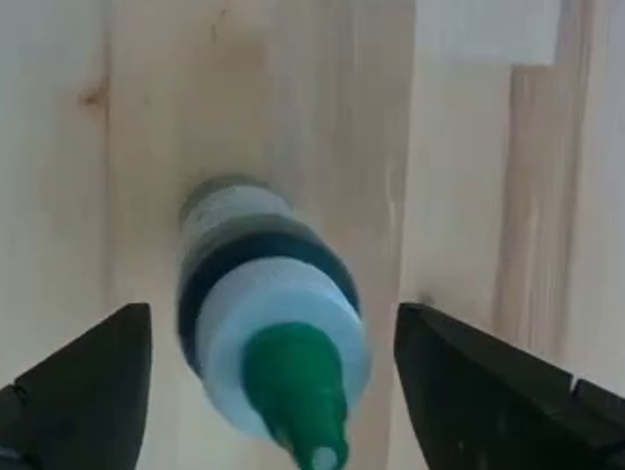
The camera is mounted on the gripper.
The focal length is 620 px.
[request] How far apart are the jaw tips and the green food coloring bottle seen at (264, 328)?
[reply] 0.017 metres
